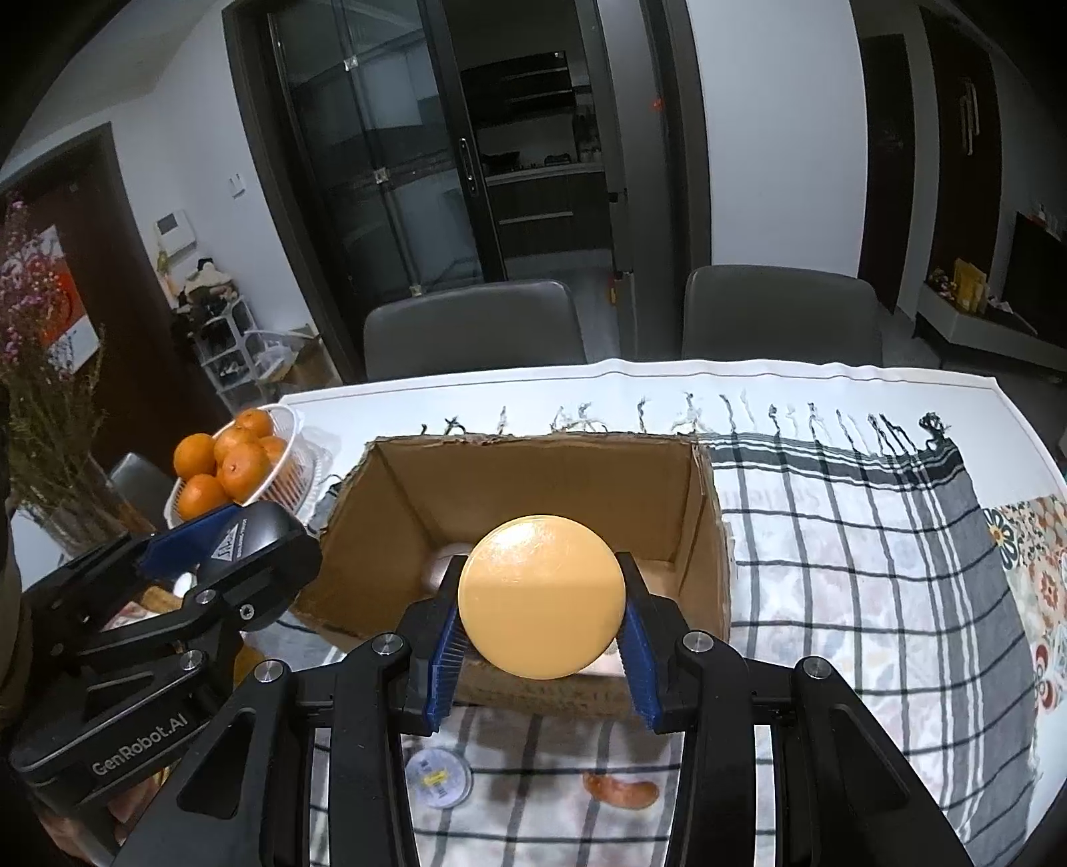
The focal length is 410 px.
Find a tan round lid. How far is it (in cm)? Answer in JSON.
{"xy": [542, 591], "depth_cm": 9.1}
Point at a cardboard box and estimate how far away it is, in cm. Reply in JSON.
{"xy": [417, 495], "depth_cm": 32.2}
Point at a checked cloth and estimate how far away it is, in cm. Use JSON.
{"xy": [868, 564], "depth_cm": 28.4}
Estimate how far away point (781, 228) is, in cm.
100.4
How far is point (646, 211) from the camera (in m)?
1.259
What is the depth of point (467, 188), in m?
1.147
